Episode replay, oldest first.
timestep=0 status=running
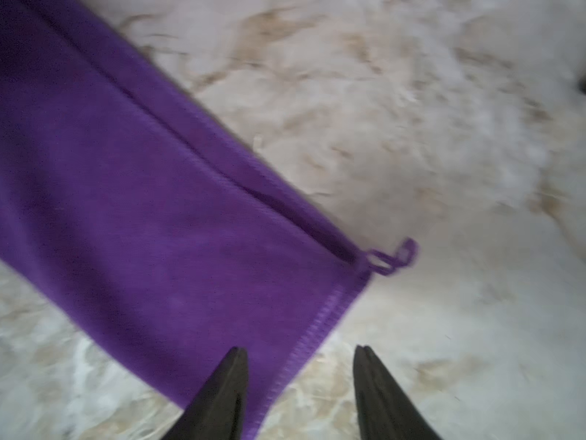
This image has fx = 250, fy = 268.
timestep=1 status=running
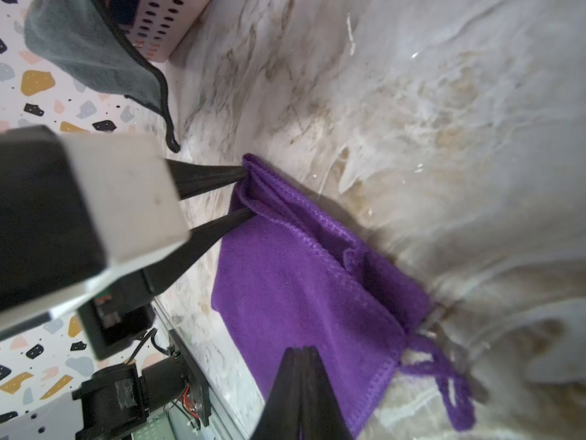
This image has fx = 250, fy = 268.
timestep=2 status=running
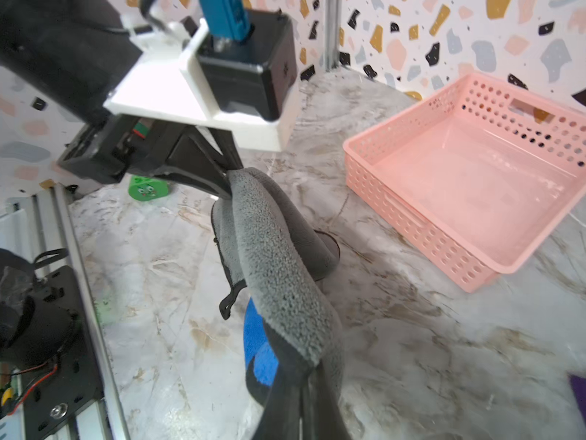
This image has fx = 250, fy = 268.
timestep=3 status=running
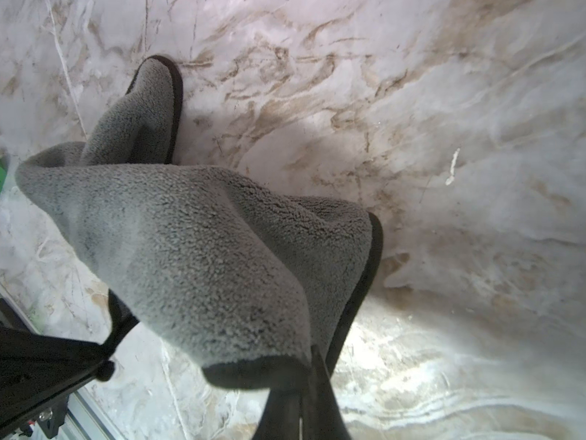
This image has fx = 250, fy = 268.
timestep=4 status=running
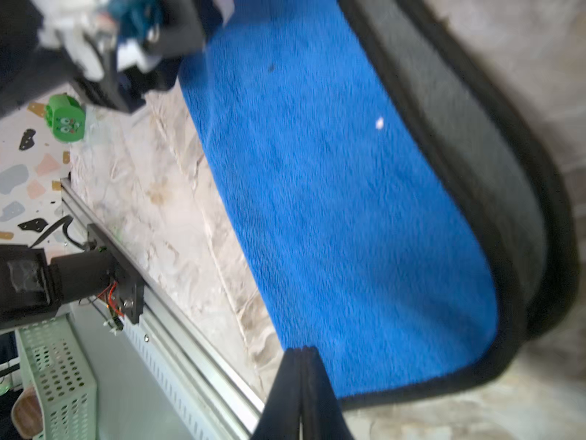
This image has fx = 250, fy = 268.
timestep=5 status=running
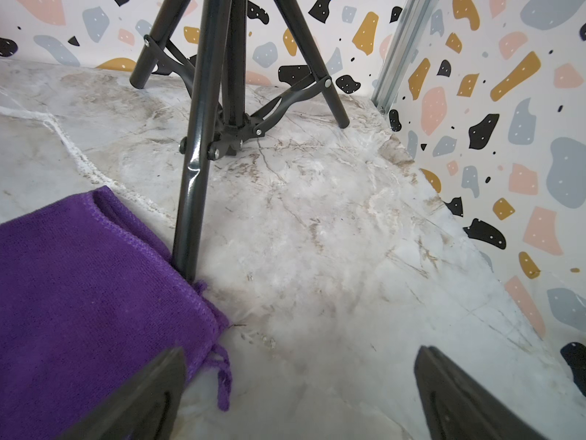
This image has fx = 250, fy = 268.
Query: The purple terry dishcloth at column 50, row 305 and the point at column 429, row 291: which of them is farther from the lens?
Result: the point at column 429, row 291
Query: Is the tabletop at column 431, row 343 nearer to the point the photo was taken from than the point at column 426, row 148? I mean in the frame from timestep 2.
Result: yes
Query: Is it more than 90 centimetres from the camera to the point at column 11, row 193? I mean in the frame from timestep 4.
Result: no
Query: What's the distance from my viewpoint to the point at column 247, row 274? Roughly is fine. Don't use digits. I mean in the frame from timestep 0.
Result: seventeen centimetres
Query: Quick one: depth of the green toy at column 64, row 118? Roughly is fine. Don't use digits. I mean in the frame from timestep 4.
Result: forty centimetres
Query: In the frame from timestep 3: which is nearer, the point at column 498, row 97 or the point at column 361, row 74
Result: the point at column 498, row 97
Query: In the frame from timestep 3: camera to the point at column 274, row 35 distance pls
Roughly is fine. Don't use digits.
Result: seventeen centimetres
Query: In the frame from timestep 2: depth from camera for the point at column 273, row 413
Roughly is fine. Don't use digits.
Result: six centimetres
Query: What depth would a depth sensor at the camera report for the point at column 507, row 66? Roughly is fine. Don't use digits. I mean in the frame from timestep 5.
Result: twenty-six centimetres
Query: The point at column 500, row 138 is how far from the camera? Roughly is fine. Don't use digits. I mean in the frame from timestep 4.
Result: ten centimetres
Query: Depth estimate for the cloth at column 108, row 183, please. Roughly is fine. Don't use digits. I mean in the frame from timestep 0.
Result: seventeen centimetres
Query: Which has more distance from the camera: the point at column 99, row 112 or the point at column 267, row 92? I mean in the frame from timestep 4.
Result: the point at column 99, row 112
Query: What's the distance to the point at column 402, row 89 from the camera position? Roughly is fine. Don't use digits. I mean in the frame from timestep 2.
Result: sixty-two centimetres
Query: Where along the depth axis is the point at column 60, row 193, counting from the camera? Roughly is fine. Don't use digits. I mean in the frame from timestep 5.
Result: twenty centimetres
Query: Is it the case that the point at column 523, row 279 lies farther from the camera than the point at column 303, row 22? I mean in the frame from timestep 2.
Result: no
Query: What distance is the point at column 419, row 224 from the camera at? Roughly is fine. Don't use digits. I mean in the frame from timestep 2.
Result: thirty-two centimetres
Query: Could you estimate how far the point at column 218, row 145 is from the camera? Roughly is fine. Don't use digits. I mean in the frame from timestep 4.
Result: nineteen centimetres
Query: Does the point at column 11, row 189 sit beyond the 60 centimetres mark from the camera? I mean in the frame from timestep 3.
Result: no
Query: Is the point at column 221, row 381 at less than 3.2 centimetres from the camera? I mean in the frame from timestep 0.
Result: no
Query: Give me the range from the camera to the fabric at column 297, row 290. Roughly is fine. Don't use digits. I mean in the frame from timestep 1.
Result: fifteen centimetres
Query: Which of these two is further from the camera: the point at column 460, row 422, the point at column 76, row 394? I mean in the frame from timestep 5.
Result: the point at column 76, row 394
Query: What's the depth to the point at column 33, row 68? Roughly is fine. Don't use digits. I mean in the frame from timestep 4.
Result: thirteen centimetres
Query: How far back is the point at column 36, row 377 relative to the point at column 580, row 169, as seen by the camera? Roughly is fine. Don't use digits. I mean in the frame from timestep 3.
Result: three centimetres
